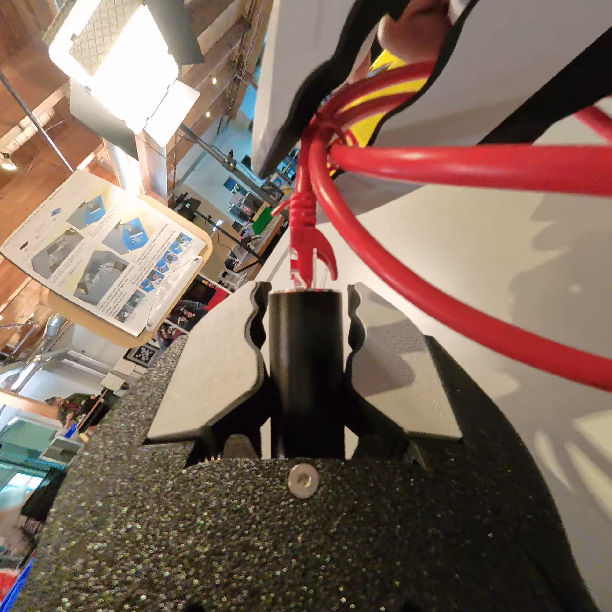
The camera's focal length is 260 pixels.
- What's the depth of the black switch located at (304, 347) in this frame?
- 82mm.
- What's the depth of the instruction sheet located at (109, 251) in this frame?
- 607mm.
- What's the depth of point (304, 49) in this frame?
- 71mm.
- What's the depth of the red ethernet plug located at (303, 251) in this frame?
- 91mm.
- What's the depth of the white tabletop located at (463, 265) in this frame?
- 190mm.
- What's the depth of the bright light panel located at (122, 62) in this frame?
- 538mm.
